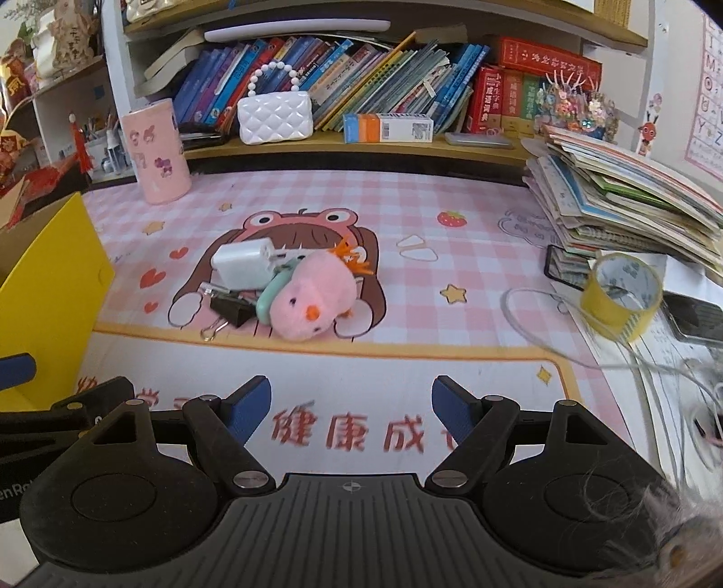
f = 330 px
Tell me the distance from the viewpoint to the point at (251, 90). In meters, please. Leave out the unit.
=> 0.466
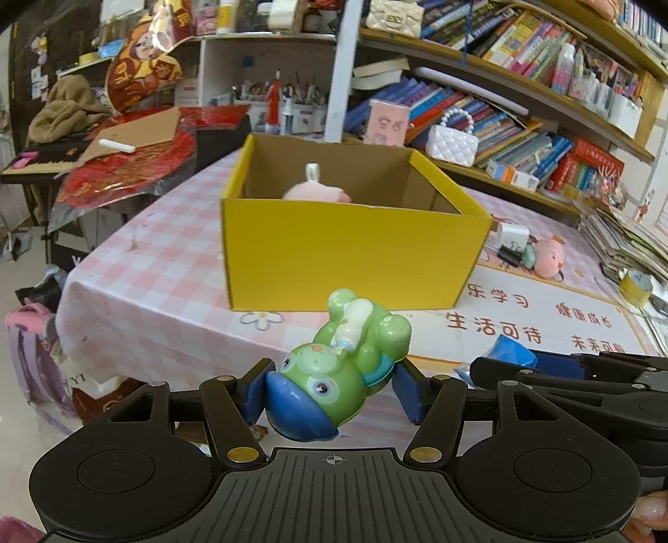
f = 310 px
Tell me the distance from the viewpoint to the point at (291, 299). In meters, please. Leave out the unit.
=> 0.284
